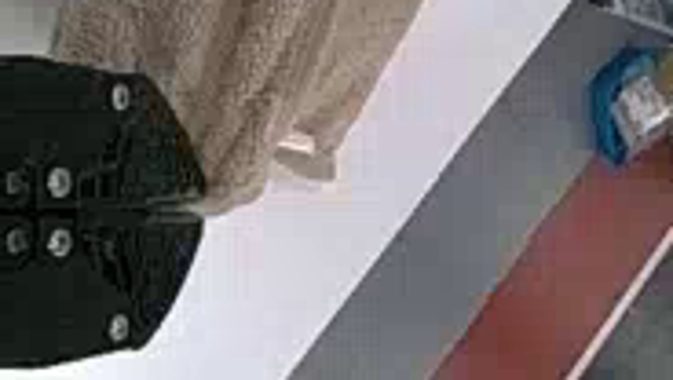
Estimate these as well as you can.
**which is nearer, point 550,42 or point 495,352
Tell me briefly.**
Going with point 550,42.

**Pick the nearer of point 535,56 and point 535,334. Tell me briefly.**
Point 535,56 sits closer.

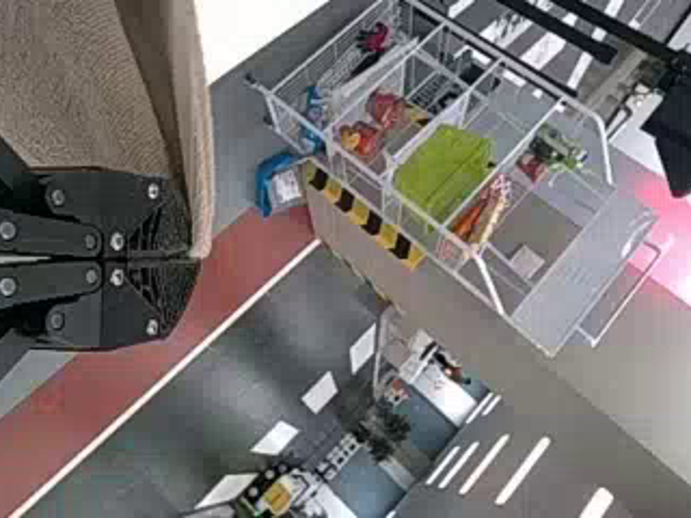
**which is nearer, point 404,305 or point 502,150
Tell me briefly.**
Going with point 502,150.

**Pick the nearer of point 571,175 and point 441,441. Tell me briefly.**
Point 571,175 sits closer.

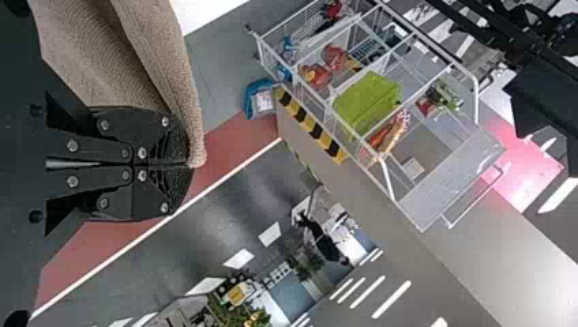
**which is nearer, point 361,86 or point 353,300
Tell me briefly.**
Going with point 361,86.

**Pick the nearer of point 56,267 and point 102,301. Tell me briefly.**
Point 56,267 sits closer.

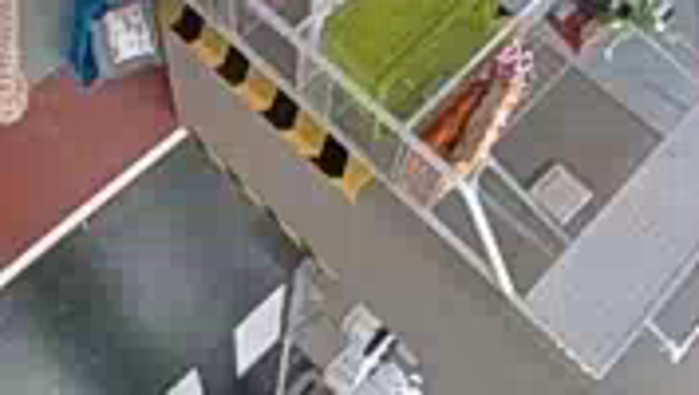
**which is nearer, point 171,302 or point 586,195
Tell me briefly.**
Going with point 586,195.

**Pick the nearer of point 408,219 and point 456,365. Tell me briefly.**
Point 408,219 sits closer.

